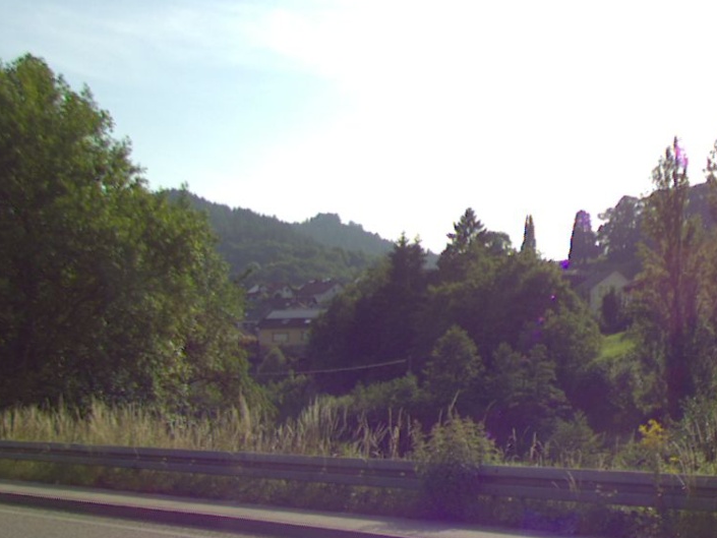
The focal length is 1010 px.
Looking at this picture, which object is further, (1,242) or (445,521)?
(1,242)

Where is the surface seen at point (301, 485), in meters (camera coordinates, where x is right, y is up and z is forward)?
(-0.66, -2.54, 12.25)

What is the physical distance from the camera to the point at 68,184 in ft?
82.4

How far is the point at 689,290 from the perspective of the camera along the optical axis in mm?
76788

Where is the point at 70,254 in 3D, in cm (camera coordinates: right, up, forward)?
(-600, 24, 2279)

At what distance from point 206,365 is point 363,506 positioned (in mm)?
24710

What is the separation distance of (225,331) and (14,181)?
11037 millimetres

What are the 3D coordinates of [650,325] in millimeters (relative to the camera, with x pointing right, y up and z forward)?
(22945, -4277, 77361)

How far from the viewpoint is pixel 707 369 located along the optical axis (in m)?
70.8

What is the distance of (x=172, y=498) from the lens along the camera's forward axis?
1385 centimetres

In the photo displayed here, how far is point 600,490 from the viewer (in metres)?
9.12

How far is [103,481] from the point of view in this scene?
15.2 meters

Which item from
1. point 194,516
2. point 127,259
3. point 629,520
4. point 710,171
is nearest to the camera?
point 629,520

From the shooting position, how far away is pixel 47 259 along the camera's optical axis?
971 inches

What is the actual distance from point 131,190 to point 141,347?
403 cm

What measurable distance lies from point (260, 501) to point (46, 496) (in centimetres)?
359

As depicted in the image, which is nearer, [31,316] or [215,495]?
[215,495]

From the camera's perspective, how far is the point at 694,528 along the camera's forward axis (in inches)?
323

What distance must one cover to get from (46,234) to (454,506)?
53.5 feet

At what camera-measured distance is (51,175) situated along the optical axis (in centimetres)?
2372

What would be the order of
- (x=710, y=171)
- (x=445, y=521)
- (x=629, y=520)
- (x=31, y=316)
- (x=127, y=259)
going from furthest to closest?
(x=710, y=171) → (x=127, y=259) → (x=31, y=316) → (x=445, y=521) → (x=629, y=520)

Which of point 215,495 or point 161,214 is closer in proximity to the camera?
point 215,495

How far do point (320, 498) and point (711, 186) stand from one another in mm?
66343
